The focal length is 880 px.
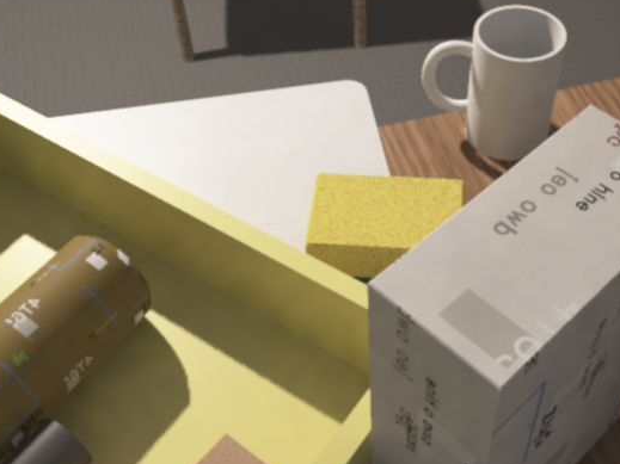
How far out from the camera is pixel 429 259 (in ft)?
1.16

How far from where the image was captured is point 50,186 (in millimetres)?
672

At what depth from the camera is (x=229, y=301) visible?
1.985 feet

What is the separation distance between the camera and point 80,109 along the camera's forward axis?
6.092ft

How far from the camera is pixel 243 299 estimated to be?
1.968ft

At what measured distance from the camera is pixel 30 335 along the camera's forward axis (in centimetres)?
51.9

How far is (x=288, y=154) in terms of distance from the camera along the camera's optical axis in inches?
27.49

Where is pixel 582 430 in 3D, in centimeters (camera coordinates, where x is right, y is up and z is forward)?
(14.7, -10.7, 46.9)

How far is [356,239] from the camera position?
1.920 feet

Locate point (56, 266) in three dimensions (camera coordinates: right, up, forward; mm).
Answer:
(-154, -21, 548)

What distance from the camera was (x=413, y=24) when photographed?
77.99 inches

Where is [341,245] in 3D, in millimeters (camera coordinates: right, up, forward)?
(21, -9, 583)
